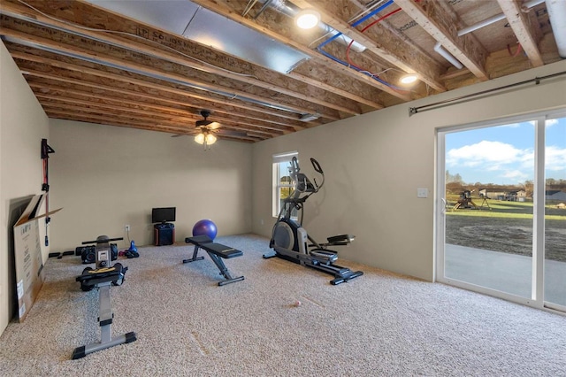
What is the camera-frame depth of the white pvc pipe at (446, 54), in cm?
267.4
